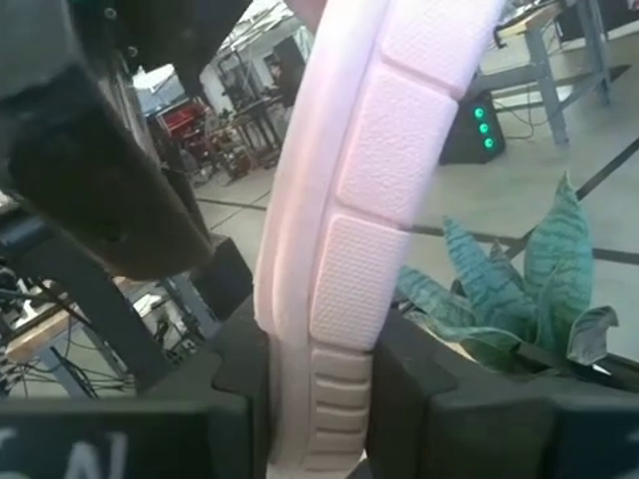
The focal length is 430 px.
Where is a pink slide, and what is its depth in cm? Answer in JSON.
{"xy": [400, 47], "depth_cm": 6.7}
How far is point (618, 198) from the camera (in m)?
2.158
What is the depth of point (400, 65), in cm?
6.8
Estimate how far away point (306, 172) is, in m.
0.072
